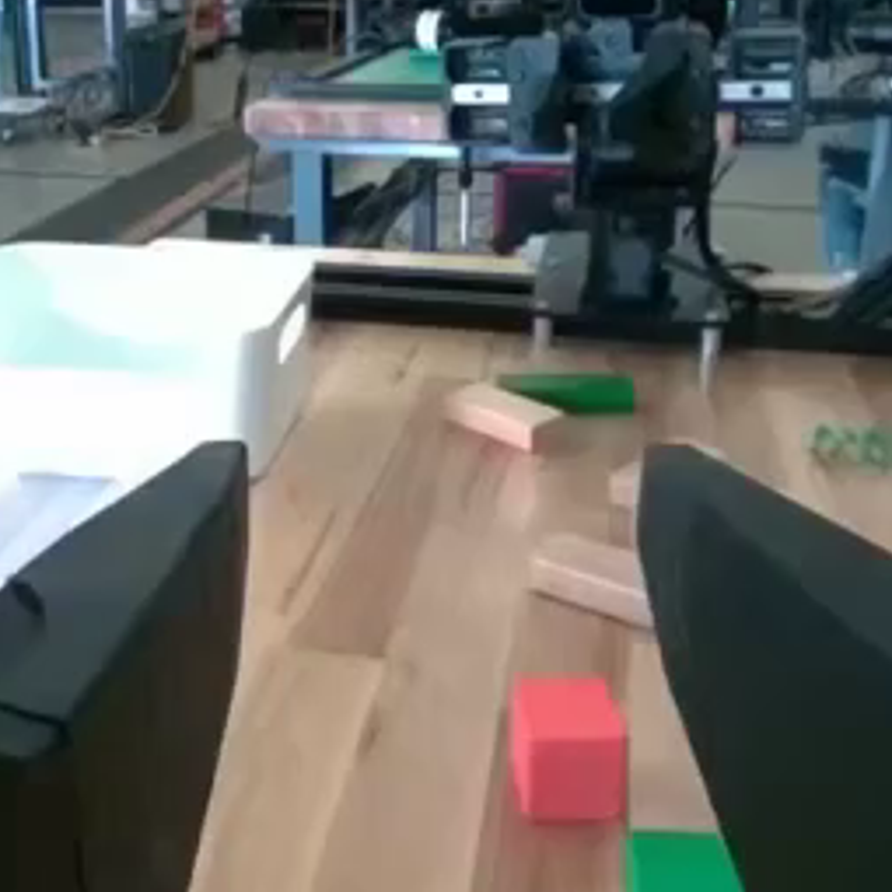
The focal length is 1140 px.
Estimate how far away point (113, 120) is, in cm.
462.3
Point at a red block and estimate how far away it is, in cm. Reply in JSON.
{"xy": [568, 725], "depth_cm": 34.3}
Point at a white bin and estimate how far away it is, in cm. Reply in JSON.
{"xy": [162, 334], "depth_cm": 69.3}
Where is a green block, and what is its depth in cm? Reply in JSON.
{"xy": [669, 869], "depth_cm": 29.5}
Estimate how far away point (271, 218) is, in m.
2.12
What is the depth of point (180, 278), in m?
0.68
